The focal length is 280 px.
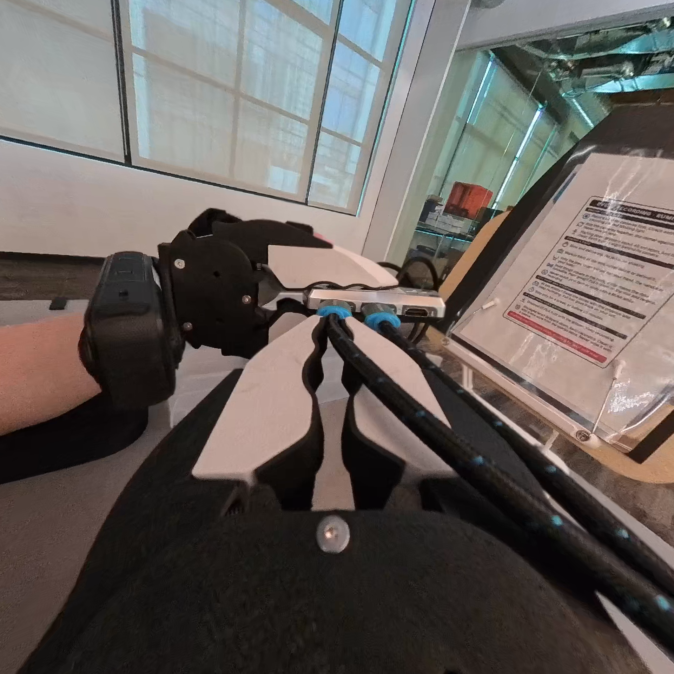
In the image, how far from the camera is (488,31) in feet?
7.987

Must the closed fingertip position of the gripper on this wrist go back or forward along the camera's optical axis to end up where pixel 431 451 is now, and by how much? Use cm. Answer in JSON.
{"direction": "back", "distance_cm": 7.6}

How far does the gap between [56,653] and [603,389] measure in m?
0.437

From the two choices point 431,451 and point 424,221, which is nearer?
point 431,451

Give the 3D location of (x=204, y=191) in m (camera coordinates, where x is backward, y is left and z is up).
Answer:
(-2.420, 1.137, 1.242)

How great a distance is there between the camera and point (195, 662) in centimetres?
3.8

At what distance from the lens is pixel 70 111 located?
1.840 metres

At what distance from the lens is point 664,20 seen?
2.079 metres

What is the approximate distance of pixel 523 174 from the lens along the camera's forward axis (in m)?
4.899

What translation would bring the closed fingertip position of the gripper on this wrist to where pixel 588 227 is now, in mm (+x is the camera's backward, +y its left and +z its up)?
(-209, -317, 130)

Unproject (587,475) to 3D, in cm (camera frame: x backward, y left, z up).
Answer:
(-154.8, -137.3, -76.0)

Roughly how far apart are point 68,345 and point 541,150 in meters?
6.681

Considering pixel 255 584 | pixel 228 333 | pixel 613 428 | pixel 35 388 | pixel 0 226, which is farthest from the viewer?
pixel 0 226

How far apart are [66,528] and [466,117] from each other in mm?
4903

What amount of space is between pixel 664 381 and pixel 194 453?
43.0cm

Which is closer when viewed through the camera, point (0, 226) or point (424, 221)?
point (0, 226)

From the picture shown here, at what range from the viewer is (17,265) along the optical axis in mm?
1942

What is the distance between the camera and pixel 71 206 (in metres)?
2.015

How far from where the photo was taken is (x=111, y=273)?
133 mm

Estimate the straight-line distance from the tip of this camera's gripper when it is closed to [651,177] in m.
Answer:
0.439

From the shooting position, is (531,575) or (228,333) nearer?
(531,575)

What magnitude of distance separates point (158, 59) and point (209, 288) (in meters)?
2.831

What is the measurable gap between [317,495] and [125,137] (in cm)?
279.7

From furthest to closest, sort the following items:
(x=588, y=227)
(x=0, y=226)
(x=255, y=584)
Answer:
(x=0, y=226) → (x=588, y=227) → (x=255, y=584)

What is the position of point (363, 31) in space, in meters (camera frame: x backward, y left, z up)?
(-2.550, -0.239, 2.756)

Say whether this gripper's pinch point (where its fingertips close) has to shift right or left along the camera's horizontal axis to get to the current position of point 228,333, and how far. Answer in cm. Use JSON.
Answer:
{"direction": "left", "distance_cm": 7.2}

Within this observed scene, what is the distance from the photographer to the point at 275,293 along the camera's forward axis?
212 mm
